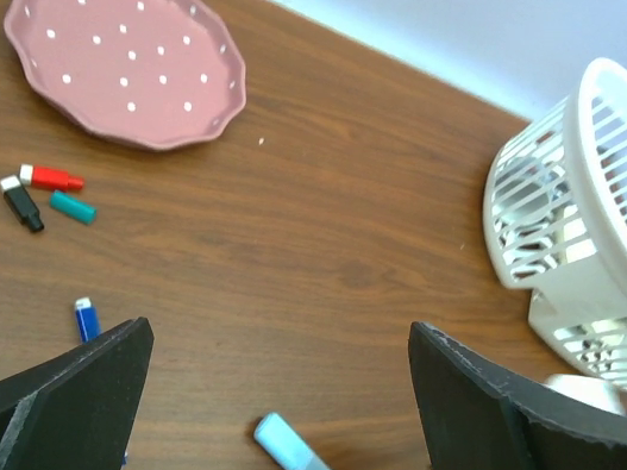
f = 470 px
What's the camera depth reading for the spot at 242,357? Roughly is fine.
~36 cm
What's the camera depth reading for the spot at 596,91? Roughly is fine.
~59 cm
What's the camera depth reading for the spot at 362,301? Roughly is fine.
~44 cm
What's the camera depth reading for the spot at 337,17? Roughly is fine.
~60 cm
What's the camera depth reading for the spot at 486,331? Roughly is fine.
~51 cm
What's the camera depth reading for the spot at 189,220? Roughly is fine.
~38 cm
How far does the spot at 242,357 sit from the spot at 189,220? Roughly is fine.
~12 cm
